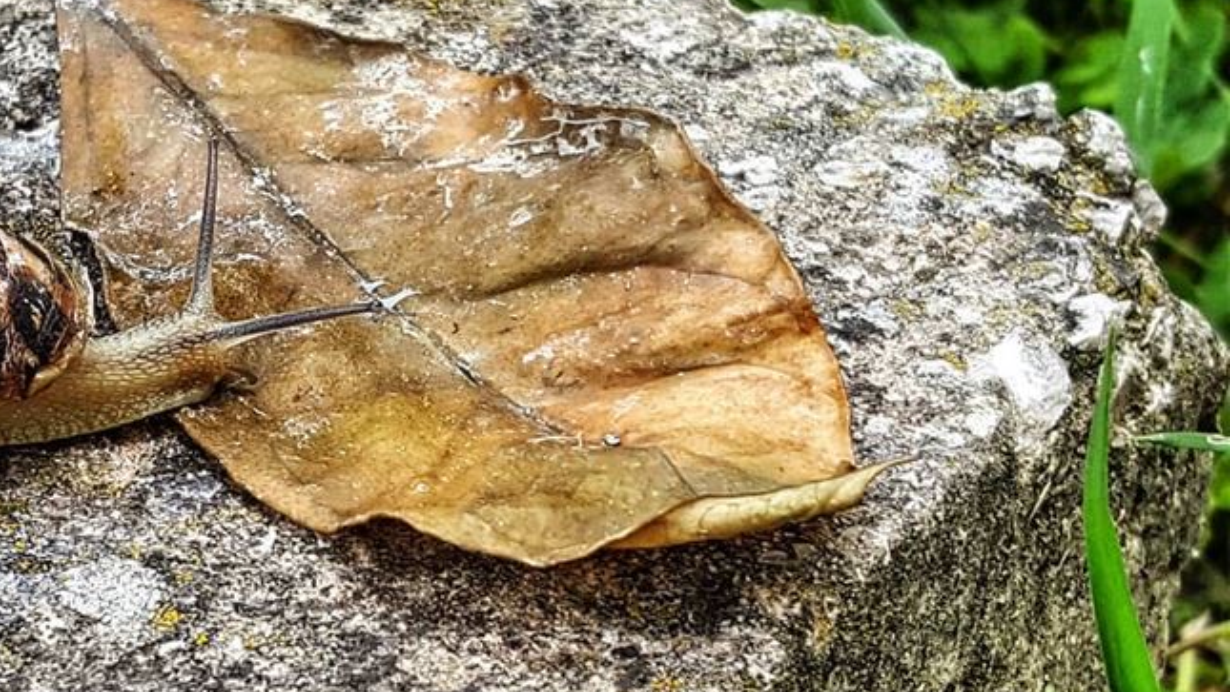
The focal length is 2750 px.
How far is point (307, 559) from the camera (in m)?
0.264
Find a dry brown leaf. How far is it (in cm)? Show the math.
Pixel: (506, 262)
Edges: (65, 90), (861, 490)
Size in the image = √((861 − 65)² + (490 − 90)²) = 891 px
Physical size ≈ 8.9 cm
Depth = focal length × physical size / size in the image = 2750 × 8.9 / 891 = 27.5 cm
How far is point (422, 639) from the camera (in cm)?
25.7
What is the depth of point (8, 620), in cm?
25.9
